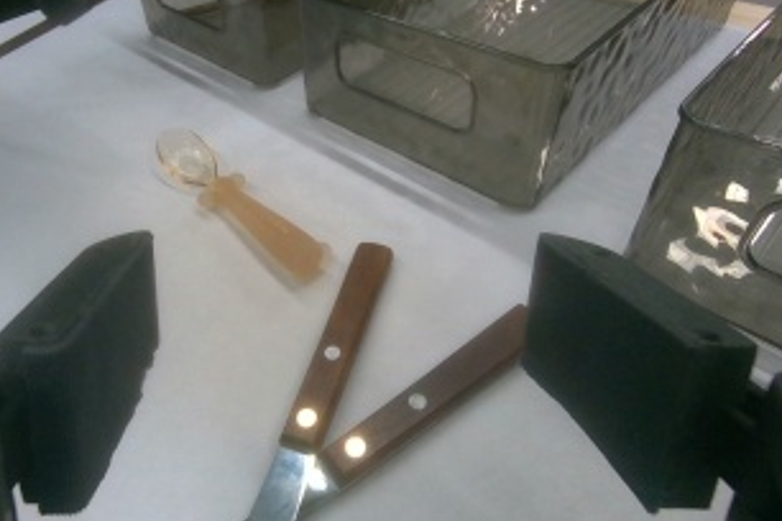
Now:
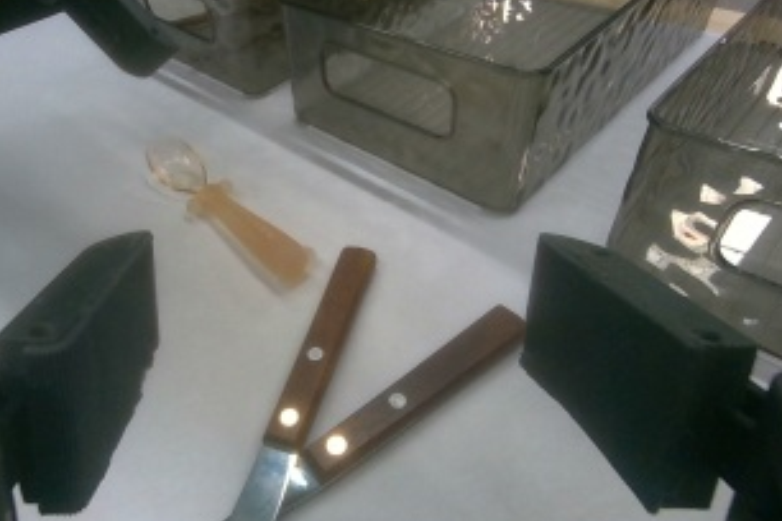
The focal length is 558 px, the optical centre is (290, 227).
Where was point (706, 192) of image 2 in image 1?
[733, 190]
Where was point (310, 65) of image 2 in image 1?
[324, 55]
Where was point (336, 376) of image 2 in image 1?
[353, 376]
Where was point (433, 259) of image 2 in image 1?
[450, 256]
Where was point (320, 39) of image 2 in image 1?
[335, 29]
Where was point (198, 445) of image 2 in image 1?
[212, 445]
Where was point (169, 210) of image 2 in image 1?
[180, 203]
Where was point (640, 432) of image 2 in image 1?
on the gripper
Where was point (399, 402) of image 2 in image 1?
[420, 403]
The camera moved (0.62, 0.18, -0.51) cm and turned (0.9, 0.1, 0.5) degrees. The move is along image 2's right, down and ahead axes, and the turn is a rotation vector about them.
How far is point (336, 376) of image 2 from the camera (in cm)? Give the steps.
In image 1: (353, 376)
Lens distortion: small
Corrected for the turn = (353, 376) rotated by (-0.9, -0.1, -0.5) degrees = (354, 385)
Shift in x = 354 - 336 = 18 px
Pixels from centre = 354 - 290 = 64 px
Depth = (focal length * move right - pixels from centre * move ahead) / shift = (558 * 0.62 - 64 * (-0.51)) / 18 = (345.96 - (-32.64)) / 18 = 378.6 / 18 = 21.0 cm
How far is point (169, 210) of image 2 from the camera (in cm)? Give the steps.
In image 1: (180, 203)
Lens distortion: small
Corrected for the turn = (180, 203) rotated by (-0.9, -0.1, -0.5) degrees = (179, 213)
Shift in x = 179 - 169 = 10 px
Pixels from centre = 179 - 290 = -111 px
Depth = (focal length * move right - pixels from centre * move ahead) / shift = (558 * 0.62 - (-111) * (-0.51)) / 10 = (345.96 - 56.61) / 10 = 289.35 / 10 = 28.9 cm
